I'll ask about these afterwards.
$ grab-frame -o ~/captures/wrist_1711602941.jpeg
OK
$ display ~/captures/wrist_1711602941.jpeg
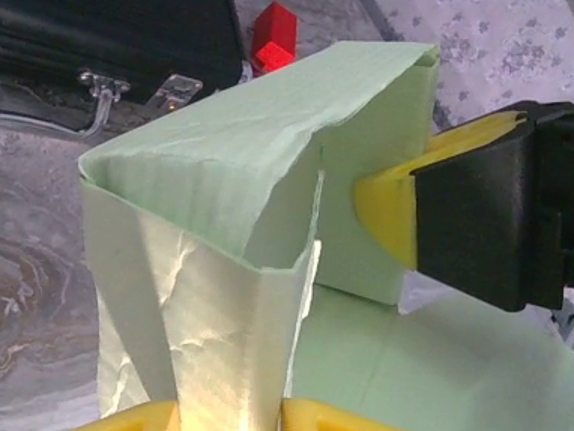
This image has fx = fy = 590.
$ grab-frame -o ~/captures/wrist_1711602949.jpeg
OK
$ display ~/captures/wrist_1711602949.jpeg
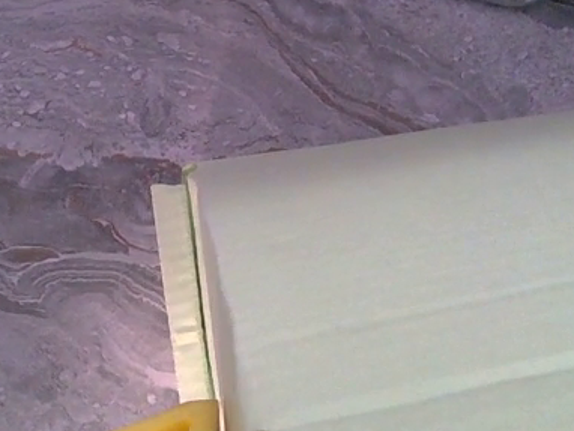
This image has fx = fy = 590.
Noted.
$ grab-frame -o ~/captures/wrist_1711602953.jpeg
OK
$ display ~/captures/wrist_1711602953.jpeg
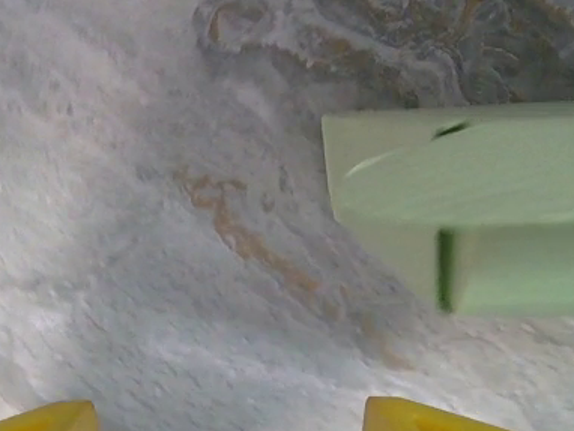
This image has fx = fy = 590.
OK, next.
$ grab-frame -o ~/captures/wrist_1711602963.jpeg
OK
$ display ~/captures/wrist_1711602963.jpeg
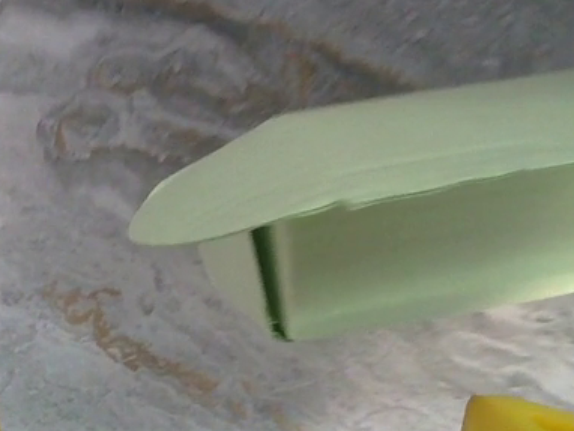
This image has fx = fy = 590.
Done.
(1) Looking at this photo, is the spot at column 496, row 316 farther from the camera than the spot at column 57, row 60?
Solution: yes
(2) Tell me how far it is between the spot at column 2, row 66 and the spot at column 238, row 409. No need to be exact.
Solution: The distance is about 0.15 metres.
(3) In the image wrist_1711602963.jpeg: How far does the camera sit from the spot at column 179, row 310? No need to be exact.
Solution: Around 0.21 metres.
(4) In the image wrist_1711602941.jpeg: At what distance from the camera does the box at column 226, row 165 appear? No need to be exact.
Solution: 0.08 metres from the camera.
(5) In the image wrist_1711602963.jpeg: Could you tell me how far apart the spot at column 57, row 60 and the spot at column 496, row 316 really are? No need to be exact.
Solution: My estimate is 0.19 metres.
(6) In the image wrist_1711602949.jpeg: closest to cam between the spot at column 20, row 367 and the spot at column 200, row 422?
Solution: The spot at column 200, row 422 is closest.
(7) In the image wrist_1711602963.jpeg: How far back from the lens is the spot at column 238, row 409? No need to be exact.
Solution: About 0.22 metres from the camera.
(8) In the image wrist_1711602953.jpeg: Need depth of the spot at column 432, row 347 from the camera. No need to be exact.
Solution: 0.25 metres or so.
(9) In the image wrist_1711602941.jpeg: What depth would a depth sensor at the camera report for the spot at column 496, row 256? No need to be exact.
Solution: That's 0.20 metres.
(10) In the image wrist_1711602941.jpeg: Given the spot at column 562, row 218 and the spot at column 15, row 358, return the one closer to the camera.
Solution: Pretty sure it's the spot at column 562, row 218.
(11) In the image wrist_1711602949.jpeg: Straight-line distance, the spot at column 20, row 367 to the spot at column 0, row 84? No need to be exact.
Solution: approx 0.10 metres
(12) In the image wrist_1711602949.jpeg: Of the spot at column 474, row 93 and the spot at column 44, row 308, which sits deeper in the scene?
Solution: I think the spot at column 474, row 93.
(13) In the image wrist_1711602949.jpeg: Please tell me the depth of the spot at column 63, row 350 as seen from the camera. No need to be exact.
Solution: Somewhere near 0.16 metres.
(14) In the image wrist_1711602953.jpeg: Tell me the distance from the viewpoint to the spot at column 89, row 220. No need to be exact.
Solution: It's about 0.22 metres away.
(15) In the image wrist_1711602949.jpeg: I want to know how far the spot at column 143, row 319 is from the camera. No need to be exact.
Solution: It's roughly 0.17 metres from the lens.
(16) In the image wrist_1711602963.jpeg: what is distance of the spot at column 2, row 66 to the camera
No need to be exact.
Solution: About 0.20 metres from the camera.
